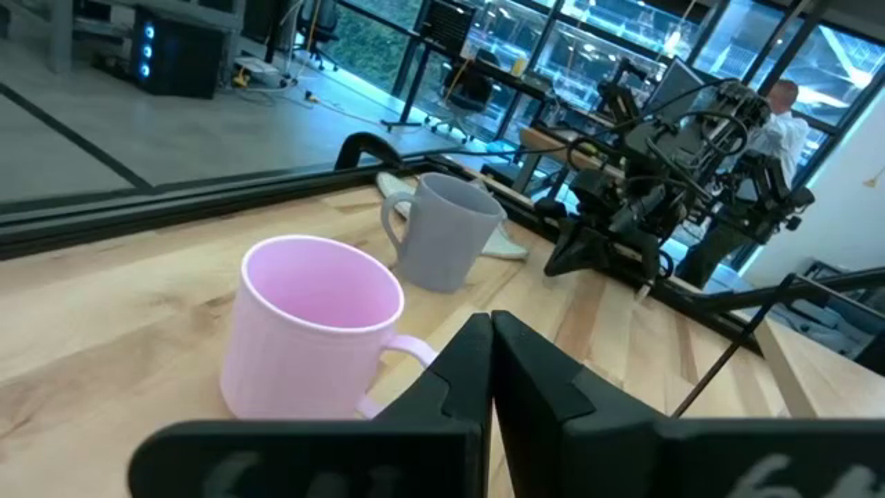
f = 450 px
<question>If the gripper moves right in the camera's view, relative to the pink mug at [318, 305] is it heading toward it or away from it?</question>
<answer>away from it</answer>
<question>With view-space z negative in front of the camera, would the handle at [397, 198] or the pink mug at [318, 305] have a z of smaller magnitude? Answer the pink mug at [318, 305] or the handle at [397, 198].</question>
<answer>the pink mug</answer>
<question>Suppose the pink mug at [318, 305] and the handle at [397, 198] traded spots. Would the pink mug at [318, 305] then be nearer the camera than the handle at [397, 198]?</question>
<answer>no</answer>
